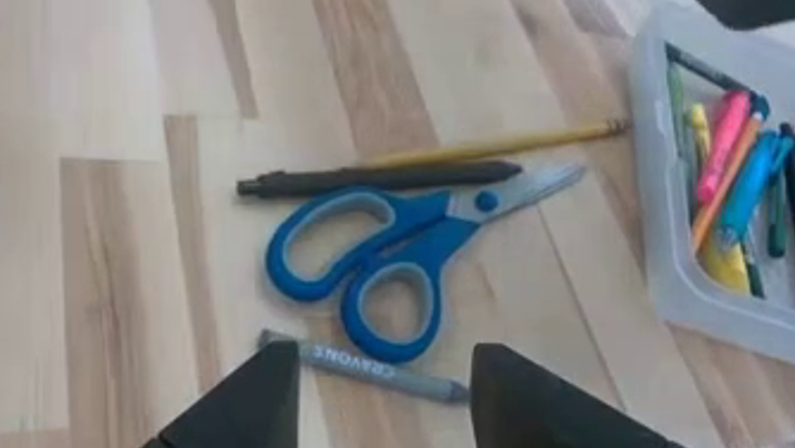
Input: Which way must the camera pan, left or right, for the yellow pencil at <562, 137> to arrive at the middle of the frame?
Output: Right
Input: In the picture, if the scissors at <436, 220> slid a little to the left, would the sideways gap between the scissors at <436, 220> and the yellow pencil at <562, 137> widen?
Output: Yes
